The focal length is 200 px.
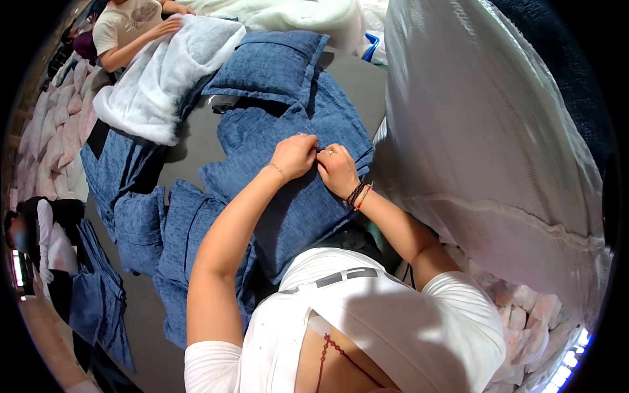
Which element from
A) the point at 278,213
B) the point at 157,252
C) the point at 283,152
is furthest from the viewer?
the point at 157,252

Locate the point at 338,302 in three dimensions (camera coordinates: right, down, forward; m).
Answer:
(0.031, 0.112, 0.212)

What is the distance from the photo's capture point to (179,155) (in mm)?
563

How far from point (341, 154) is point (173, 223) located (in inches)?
17.72

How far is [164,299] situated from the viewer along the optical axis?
1.349ft

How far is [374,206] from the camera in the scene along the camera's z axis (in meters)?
0.391

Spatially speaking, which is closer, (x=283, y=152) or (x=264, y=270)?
(x=283, y=152)

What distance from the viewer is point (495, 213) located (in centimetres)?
14.9

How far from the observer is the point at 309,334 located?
199 millimetres

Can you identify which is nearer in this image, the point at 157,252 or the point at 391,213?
the point at 391,213

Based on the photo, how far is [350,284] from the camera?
0.748 feet

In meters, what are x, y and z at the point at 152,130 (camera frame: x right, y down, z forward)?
(-0.512, -0.241, 0.461)

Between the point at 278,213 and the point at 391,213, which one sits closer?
the point at 391,213

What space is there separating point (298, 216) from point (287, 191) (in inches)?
2.24

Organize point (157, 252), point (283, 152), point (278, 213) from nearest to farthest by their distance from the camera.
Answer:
point (283, 152), point (278, 213), point (157, 252)

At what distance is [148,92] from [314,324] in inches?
31.77

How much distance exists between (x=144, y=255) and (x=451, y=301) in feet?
2.407

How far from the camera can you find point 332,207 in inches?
17.99

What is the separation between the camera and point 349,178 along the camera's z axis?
0.402m

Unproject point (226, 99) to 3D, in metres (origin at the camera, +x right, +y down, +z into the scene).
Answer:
(-0.278, -0.347, 0.555)

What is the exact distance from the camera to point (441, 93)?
0.201 meters

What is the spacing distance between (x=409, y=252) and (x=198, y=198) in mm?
519

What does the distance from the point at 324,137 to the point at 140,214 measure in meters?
0.599
